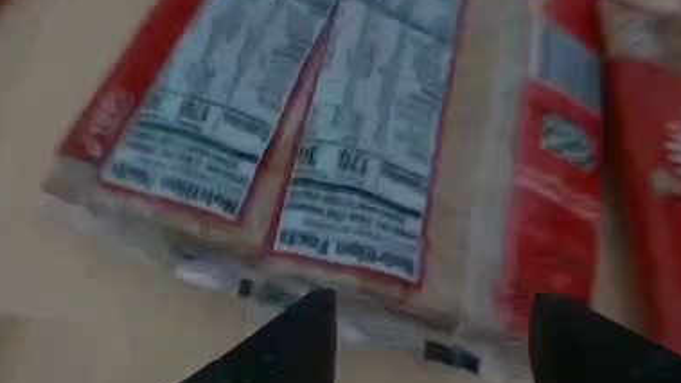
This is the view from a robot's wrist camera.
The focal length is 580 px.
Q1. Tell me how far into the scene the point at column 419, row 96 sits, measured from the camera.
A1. 17.0 cm

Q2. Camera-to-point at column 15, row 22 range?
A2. 21.3 cm

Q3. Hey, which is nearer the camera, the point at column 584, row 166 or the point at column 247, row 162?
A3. the point at column 247, row 162

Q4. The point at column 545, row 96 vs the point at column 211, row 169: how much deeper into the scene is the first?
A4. 3.2 cm

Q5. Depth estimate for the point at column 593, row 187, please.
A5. 18.7 cm

